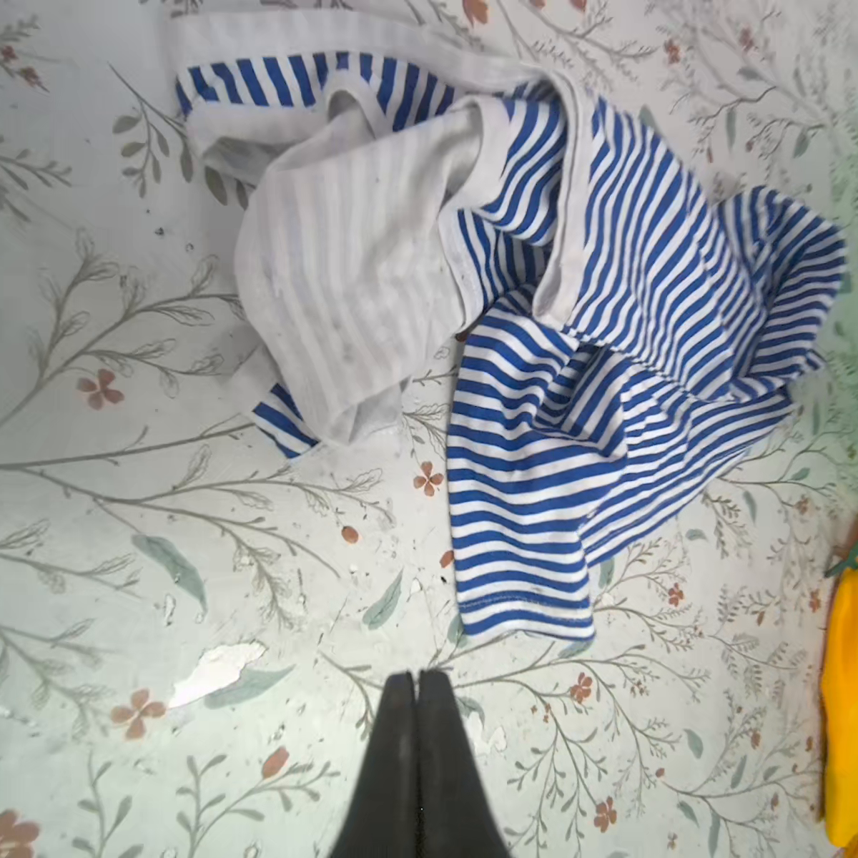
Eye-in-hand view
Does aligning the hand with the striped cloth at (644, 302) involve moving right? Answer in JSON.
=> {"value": true}
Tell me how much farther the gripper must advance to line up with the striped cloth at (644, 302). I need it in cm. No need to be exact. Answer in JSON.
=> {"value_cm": 17}
